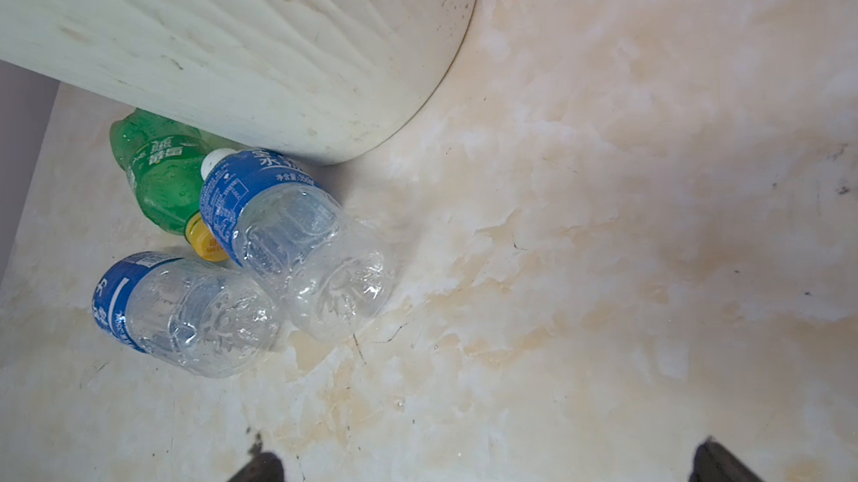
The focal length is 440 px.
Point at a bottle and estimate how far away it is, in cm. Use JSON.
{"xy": [192, 311], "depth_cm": 25.6}
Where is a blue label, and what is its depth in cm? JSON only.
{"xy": [123, 276], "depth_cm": 28.4}
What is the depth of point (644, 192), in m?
0.20
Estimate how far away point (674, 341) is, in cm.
18.5
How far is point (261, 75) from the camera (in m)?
0.21
